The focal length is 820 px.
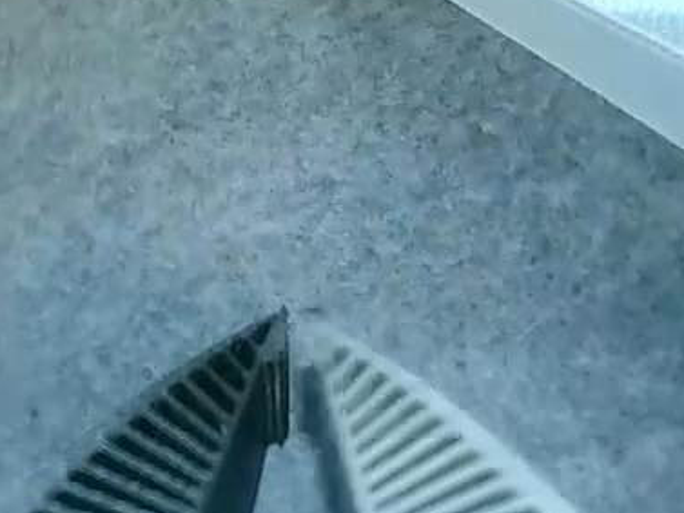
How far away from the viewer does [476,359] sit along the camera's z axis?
0.645 ft

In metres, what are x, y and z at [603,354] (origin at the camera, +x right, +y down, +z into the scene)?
(0.058, 0.022, 0.187)

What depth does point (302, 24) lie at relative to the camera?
241 mm

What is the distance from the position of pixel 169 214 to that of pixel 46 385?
0.060m

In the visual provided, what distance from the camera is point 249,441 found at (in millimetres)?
104

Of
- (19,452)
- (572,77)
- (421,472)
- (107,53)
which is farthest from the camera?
(107,53)

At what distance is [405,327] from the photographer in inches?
8.05

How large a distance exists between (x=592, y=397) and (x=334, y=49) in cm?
11.8

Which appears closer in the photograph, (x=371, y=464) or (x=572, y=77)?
(x=371, y=464)

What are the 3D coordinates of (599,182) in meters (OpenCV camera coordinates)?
(0.062, -0.018, 0.198)

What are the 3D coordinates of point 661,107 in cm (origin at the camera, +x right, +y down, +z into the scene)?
(7.5, -3.5, 19.4)

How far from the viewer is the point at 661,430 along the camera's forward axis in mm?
179

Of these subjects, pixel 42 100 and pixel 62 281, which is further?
pixel 42 100

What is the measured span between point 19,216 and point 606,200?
6.97 inches

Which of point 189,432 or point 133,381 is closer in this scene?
point 189,432

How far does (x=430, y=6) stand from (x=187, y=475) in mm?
173

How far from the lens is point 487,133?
0.211 m

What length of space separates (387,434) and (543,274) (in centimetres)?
11.0

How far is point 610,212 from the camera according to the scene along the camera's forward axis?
0.195m

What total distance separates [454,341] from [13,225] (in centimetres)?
14.7

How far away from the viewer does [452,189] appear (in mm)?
210

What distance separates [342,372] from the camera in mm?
108

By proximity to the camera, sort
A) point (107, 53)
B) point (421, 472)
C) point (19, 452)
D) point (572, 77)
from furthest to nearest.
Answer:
point (107, 53)
point (19, 452)
point (572, 77)
point (421, 472)
